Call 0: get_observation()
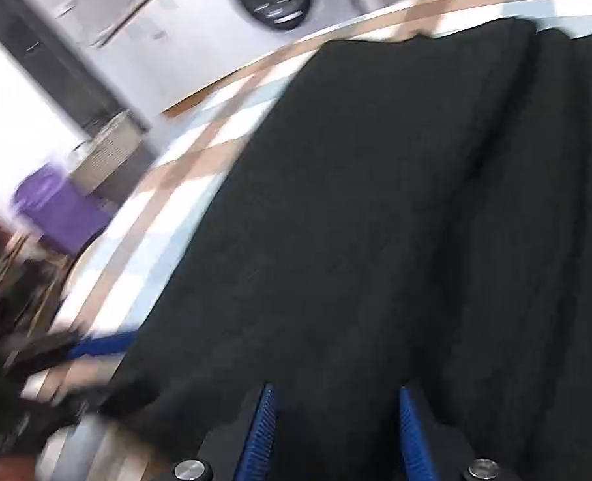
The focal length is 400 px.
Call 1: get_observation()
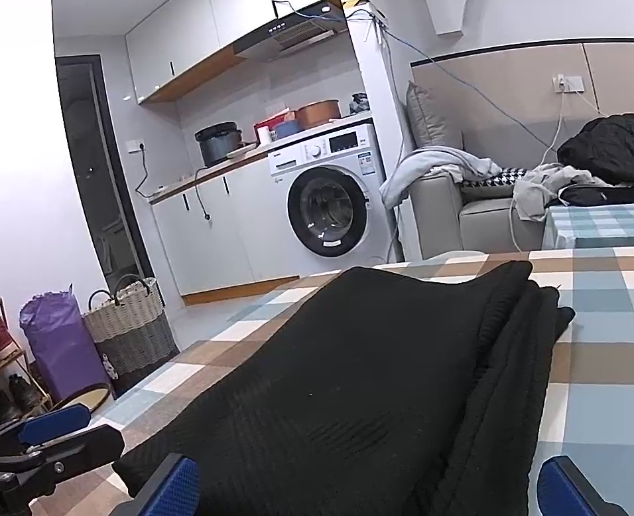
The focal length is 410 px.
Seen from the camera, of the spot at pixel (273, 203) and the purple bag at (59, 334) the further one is the spot at pixel (273, 203).
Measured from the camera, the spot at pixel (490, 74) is 248 centimeters away.
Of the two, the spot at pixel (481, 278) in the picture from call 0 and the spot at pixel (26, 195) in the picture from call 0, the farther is the spot at pixel (26, 195) in the picture from call 0.
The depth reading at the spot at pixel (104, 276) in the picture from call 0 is 40 centimeters.
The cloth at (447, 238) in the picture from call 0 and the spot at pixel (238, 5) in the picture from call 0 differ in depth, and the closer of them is the cloth at (447, 238) in the picture from call 0.
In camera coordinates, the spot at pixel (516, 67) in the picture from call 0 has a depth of 20 centimeters.
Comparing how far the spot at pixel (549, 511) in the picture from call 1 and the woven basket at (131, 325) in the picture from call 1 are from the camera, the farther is the woven basket at (131, 325) in the picture from call 1.
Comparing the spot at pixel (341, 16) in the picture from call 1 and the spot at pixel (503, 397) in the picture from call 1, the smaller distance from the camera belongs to the spot at pixel (503, 397) in the picture from call 1.
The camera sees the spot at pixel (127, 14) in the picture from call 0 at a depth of 269 centimeters.
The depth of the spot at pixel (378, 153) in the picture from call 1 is 248 centimeters.
